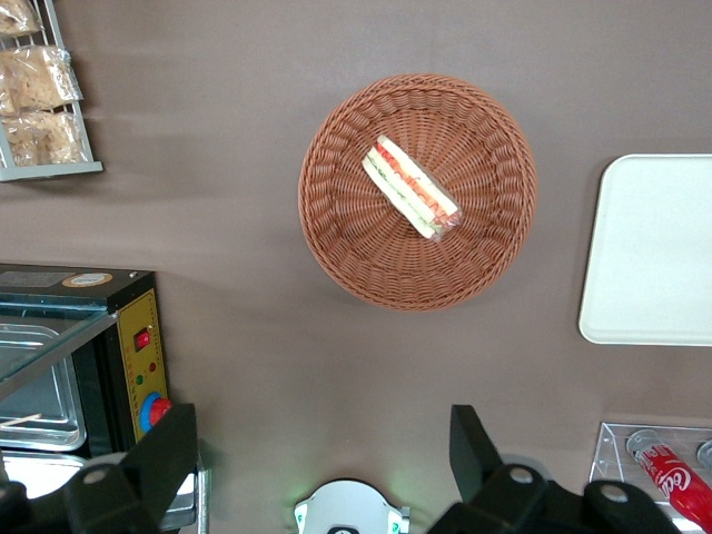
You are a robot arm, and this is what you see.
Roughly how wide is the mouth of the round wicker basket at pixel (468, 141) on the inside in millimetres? 275
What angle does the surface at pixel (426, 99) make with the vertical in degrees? 25
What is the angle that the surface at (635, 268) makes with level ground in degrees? 0
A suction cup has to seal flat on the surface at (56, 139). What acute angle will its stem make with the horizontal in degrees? 83
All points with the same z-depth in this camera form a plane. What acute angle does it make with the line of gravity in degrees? 73
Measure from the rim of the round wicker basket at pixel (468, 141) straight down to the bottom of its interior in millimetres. 47
